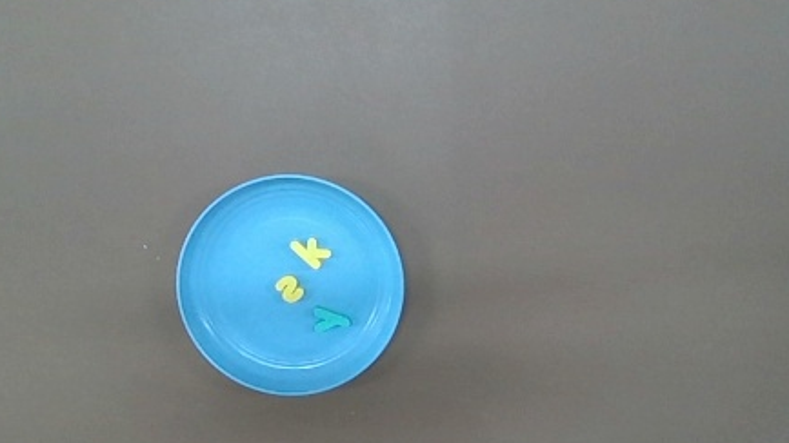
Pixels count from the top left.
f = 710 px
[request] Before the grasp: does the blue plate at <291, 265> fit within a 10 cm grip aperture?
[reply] Nope.
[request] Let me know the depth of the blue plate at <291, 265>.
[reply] Somewhere near 62.9 cm.
